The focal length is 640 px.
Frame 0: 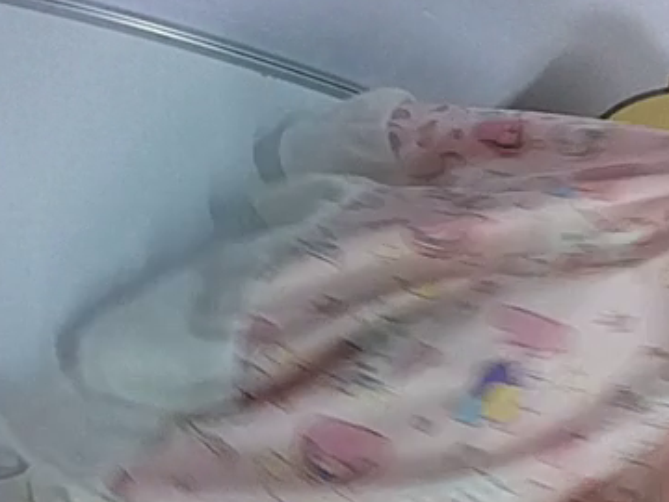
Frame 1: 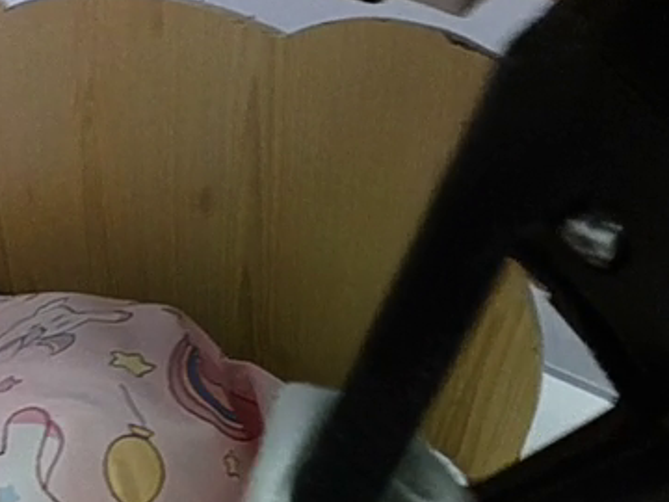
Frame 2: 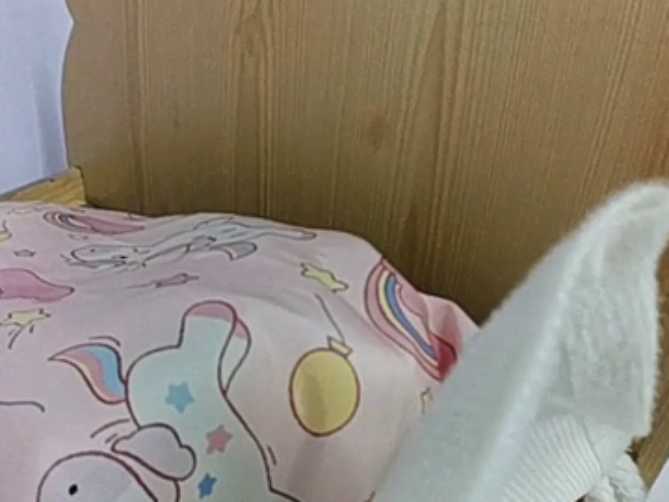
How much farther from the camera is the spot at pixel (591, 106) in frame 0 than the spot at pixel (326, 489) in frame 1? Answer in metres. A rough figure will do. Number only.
0.63
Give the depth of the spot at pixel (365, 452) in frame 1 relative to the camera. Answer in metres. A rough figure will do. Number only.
0.07
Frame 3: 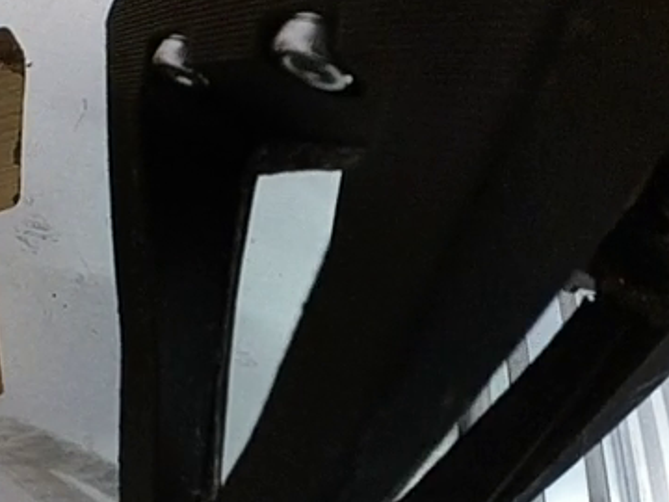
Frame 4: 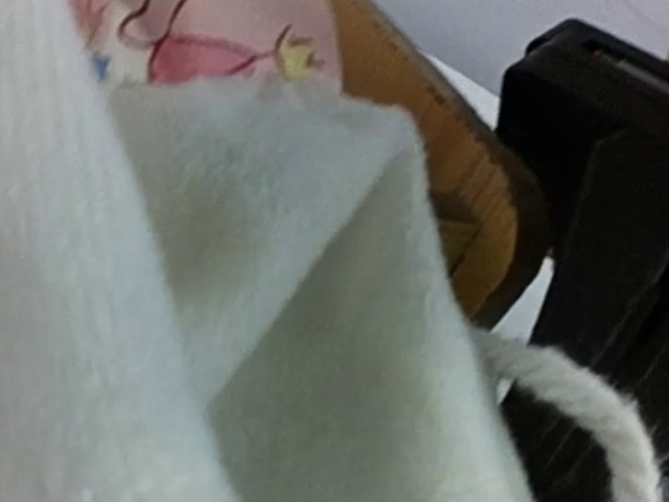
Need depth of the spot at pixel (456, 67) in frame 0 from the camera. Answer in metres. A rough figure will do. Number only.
0.63
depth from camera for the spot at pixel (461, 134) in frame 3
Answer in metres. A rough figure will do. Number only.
0.04
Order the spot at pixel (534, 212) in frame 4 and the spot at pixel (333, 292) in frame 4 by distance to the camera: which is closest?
spot at pixel (333, 292) in frame 4
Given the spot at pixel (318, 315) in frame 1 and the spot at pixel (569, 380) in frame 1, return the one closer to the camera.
spot at pixel (318, 315) in frame 1
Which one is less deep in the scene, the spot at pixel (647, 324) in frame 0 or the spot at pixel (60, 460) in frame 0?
spot at pixel (647, 324) in frame 0
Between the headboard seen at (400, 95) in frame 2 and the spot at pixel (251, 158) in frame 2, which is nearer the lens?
headboard seen at (400, 95) in frame 2
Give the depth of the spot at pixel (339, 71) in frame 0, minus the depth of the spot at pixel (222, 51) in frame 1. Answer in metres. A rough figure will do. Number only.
0.39
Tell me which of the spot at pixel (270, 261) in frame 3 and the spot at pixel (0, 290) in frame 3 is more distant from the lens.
spot at pixel (270, 261) in frame 3
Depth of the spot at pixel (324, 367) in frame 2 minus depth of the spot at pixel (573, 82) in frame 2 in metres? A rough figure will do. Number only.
-0.07
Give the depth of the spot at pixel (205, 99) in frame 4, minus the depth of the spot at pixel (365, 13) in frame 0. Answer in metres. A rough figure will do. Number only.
-0.48
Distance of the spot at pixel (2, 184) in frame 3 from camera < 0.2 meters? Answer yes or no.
yes
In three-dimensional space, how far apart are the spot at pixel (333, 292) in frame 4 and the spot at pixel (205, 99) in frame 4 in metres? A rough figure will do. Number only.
0.03
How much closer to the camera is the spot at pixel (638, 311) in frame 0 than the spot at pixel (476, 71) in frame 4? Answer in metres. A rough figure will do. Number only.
0.38
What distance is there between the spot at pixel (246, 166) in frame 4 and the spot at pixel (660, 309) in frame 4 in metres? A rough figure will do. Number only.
0.07
